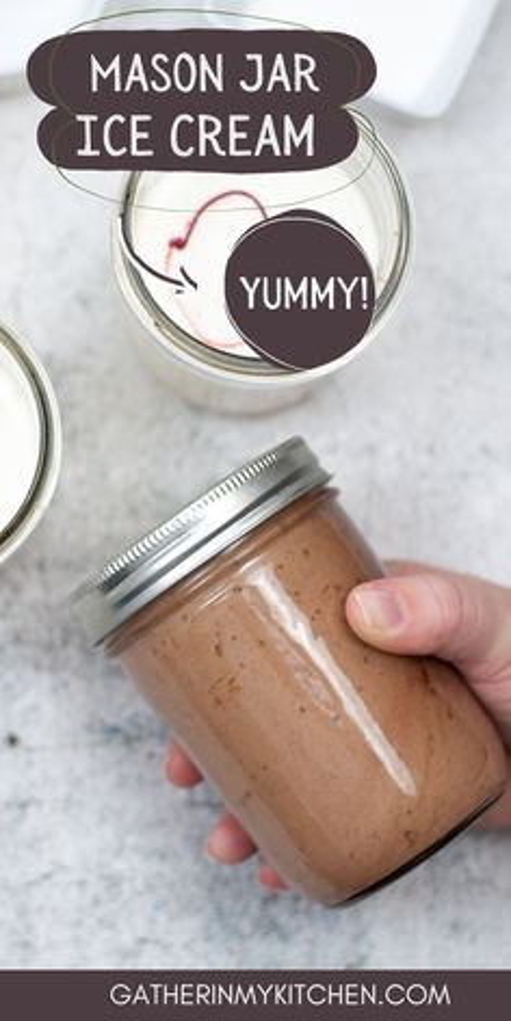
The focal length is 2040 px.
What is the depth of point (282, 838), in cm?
56.3
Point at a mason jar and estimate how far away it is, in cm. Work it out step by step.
Pixel: (215, 230)
Edges: (130, 329), (401, 180)
Apparent size = sqrt((401 - 130)^2 + (329 - 180)^2) = 309 px
Actual size: about 9.5 cm
Depth = focal length * actual size / apparent size = 2040 * 9.5 / 309 = 62.7 cm
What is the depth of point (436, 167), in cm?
68.4
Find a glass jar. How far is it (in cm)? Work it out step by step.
Pixel: (295, 682)
Edges: (174, 518), (421, 855)
Apparent size = sqrt((421 - 174)^2 + (855 - 518)^2) = 418 px
Actual size: about 11.3 cm
Depth = focal length * actual size / apparent size = 2040 * 11.3 / 418 = 55.1 cm
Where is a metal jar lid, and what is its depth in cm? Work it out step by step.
Pixel: (198, 535)
Edges: (83, 617), (310, 453)
Apparent size = sqrt((310 - 83)^2 + (617 - 453)^2) = 280 px
Actual size: about 7.6 cm
Depth = focal length * actual size / apparent size = 2040 * 7.6 / 280 = 55.4 cm
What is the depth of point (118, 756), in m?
0.662
